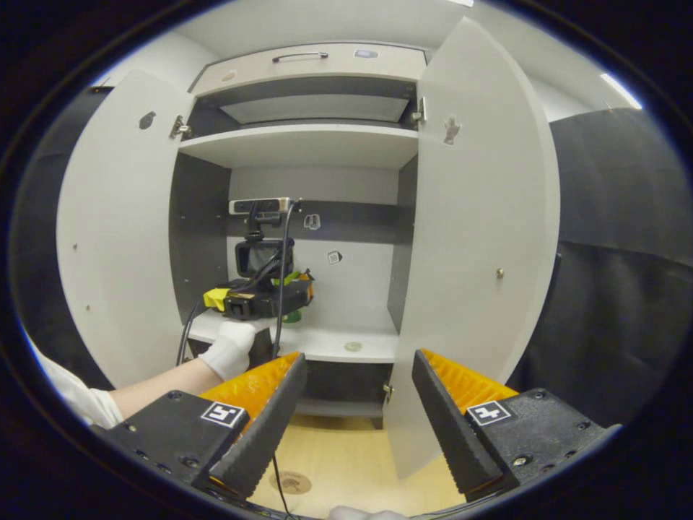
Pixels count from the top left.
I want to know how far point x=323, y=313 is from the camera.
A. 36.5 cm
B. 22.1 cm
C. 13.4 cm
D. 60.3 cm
D. 60.3 cm
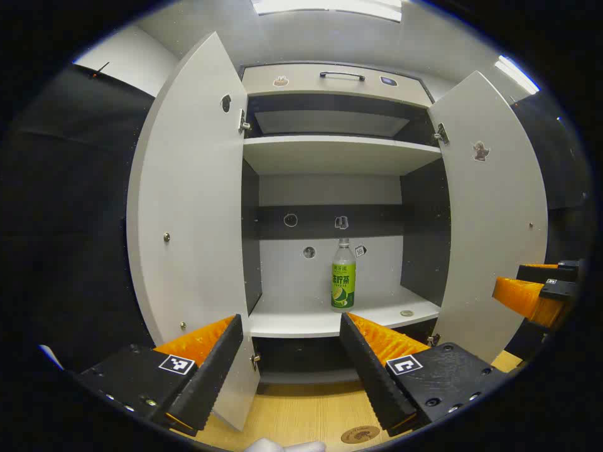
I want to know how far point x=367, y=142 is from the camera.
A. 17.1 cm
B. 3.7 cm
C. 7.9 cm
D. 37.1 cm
D. 37.1 cm
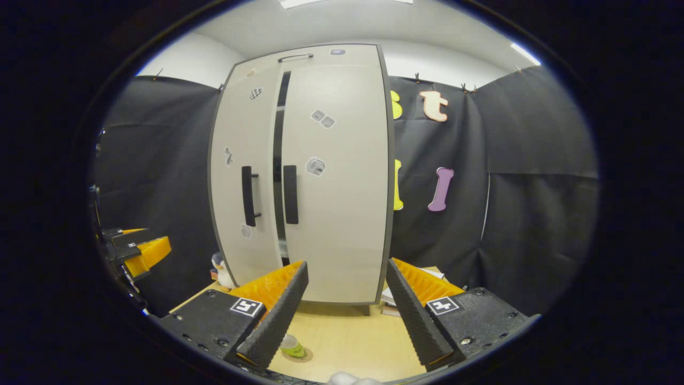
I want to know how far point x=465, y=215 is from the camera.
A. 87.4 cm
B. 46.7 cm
A. 87.4 cm
